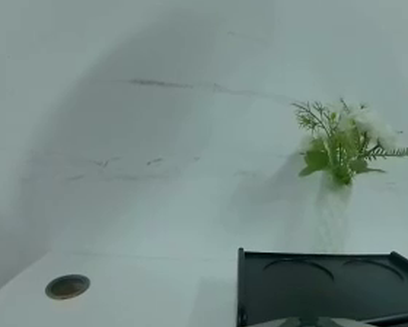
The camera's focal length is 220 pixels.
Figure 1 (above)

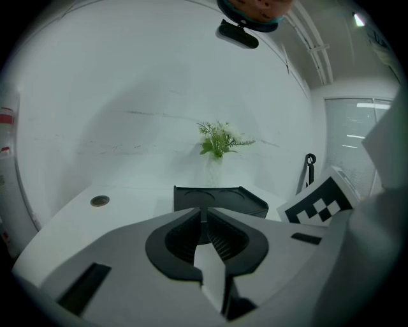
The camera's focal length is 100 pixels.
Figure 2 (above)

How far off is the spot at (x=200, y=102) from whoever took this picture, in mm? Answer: 372 mm
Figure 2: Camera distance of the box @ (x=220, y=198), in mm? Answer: 250 mm
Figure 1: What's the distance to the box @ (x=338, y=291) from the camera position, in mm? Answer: 158 mm
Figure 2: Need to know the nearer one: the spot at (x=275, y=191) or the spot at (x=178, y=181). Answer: the spot at (x=178, y=181)
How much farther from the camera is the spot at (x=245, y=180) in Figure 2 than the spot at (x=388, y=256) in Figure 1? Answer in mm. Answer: 354 mm
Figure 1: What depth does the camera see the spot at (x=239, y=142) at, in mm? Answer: 382 mm
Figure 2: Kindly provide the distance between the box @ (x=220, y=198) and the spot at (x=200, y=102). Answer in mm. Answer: 377 mm
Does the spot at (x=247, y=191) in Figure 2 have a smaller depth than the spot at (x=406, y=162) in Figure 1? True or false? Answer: true
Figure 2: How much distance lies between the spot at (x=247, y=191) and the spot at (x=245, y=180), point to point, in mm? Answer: 302 mm
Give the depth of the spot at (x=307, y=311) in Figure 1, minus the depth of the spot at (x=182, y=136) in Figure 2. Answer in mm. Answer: -236 mm
